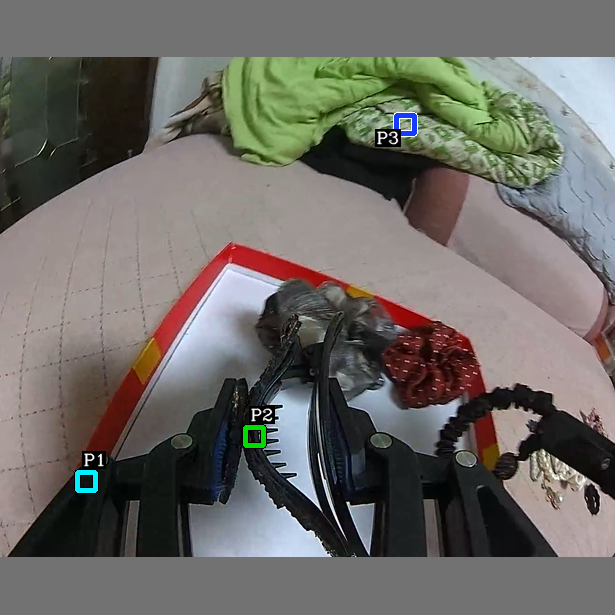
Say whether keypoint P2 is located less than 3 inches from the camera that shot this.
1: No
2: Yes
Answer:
1
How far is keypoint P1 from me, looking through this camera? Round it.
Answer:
2 inches
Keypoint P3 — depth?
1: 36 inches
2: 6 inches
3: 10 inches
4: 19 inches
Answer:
4
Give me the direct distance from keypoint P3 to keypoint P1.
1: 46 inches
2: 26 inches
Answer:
2
